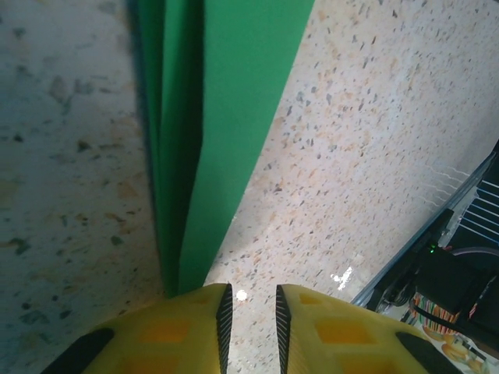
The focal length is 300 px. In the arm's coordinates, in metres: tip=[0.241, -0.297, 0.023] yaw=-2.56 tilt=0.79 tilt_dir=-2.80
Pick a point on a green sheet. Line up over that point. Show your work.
Green sheet: at (228, 70)
Spot straight below the gripper: (225, 272)
Offset right in the picture ~ 0.002 m
Offset up in the picture ~ 0.066 m
Picture right, in the arm's axes = (cos(yaw), sin(yaw)) = (cos(-2.56), sin(-2.56)) = (-0.836, -0.549)
Picture up, in the arm's axes = (-sin(yaw), cos(yaw)) = (0.549, -0.836)
Move = offset right * picture right + offset up * picture up = 0.002 * (-0.836, -0.549) + 0.066 * (0.549, -0.836) = (0.035, -0.056) m
Target = tip + move = (0.241, -0.297) + (0.035, -0.056) = (0.276, -0.353) m
Distance to move = sqrt(0.035**2 + (-0.056)**2) = 0.066 m
Lined up already (within 0.02 m)? 0.066 >= 0.02, so no
